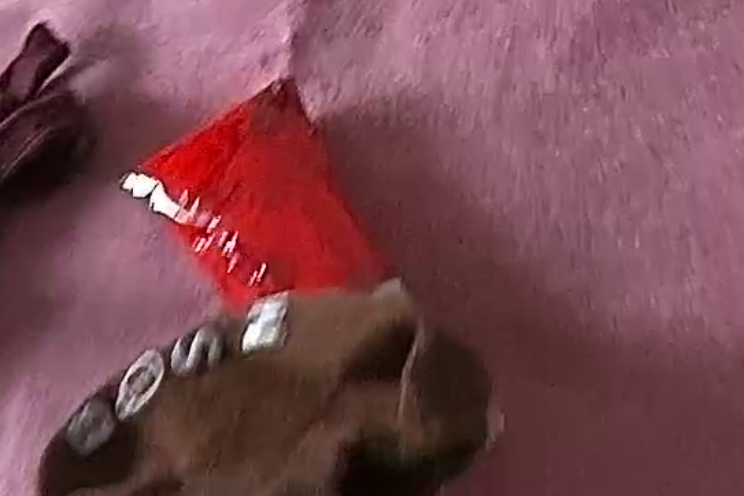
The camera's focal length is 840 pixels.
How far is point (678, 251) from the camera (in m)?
0.175
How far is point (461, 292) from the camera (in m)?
0.188
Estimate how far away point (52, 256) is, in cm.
22.0
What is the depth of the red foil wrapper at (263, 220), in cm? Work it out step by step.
True span ≈ 3.7 cm
Endpoints: (192, 263), (335, 178)
Span in the image = √((335 - 192)² + (263 - 178)²) = 166 px
Distance = focal length · true span / span in the image = 840 · 3.7 / 166 = 18.7 cm
